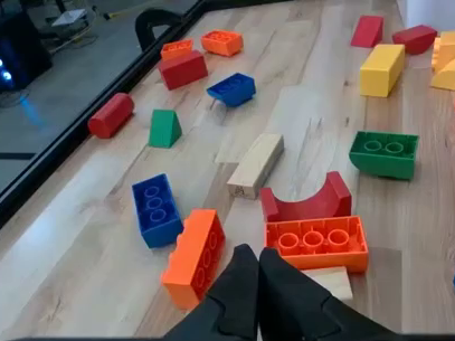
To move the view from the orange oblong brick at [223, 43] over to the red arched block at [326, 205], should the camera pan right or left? Right
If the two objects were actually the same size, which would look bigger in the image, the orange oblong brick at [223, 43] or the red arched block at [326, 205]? The red arched block
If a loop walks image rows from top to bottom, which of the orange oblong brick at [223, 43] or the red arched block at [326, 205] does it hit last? The red arched block
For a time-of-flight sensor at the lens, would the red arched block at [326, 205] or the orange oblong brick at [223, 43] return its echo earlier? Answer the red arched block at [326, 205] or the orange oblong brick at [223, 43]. The red arched block
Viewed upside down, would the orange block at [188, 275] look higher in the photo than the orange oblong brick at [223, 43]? Yes
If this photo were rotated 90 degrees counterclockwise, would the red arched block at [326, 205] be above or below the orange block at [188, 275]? Above
